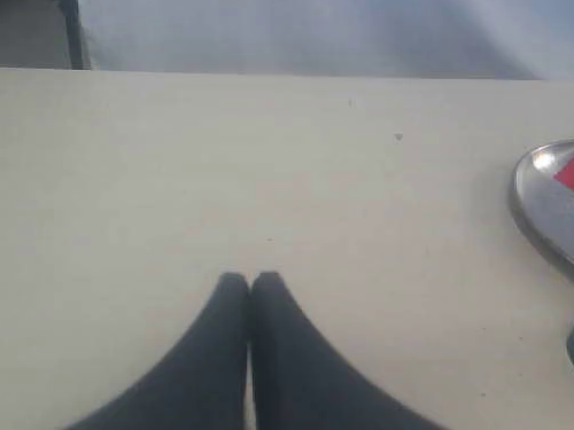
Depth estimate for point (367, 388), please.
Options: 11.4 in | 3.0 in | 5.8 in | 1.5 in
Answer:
3.0 in
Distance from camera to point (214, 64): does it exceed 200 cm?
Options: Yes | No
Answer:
No
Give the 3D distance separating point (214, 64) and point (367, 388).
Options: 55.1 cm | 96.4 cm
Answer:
96.4 cm
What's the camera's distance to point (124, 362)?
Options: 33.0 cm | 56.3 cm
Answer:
33.0 cm
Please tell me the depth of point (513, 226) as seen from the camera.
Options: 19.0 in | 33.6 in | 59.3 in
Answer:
19.0 in
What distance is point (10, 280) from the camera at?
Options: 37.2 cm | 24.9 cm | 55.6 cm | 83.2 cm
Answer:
37.2 cm
